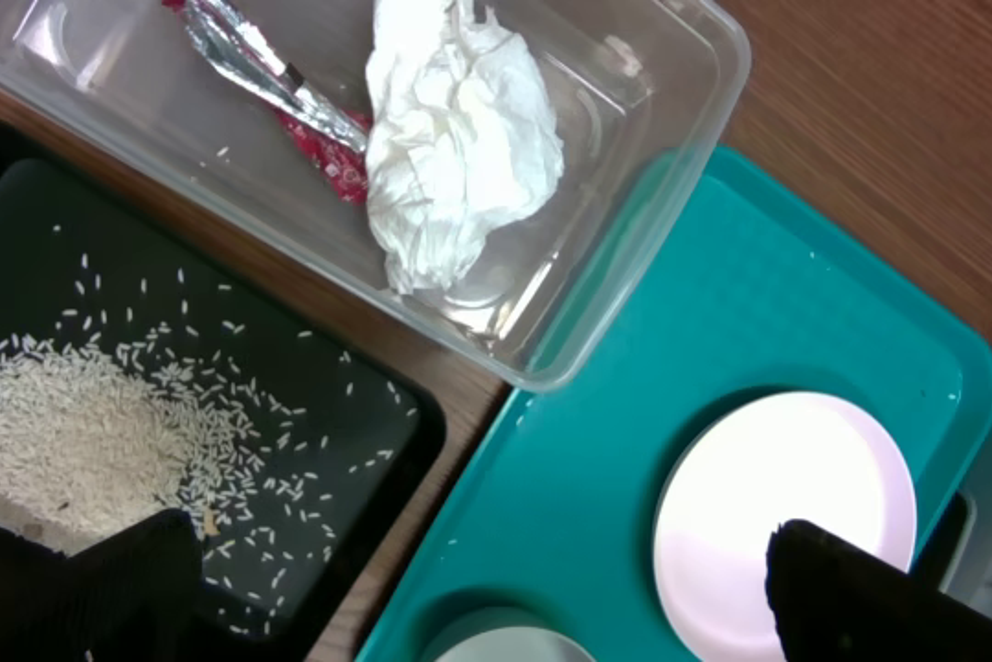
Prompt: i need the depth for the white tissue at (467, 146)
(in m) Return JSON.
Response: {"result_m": 0.294}

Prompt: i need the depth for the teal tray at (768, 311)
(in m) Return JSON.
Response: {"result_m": 0.385}

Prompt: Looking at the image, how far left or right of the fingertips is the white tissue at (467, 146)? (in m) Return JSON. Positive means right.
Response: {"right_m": -0.010}

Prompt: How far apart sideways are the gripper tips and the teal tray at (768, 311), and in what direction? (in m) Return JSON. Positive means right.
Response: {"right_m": 0.182}

